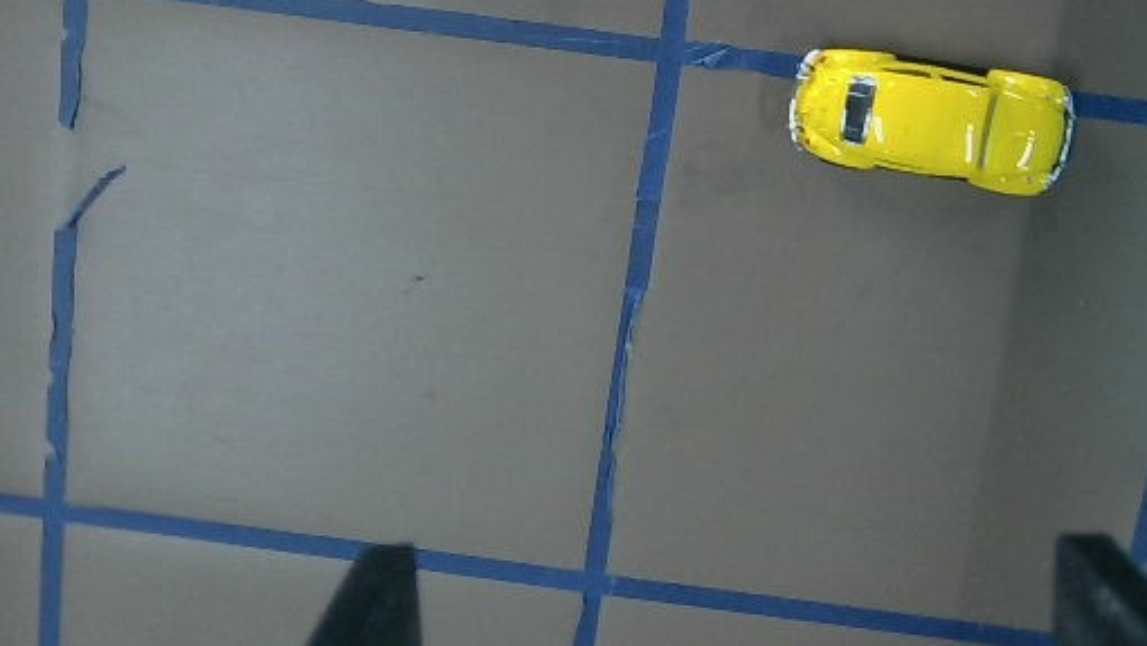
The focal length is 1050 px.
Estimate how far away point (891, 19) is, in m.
0.427
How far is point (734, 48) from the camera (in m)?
0.430
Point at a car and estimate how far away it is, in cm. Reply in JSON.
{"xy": [869, 106], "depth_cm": 40.7}
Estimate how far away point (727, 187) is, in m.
0.441
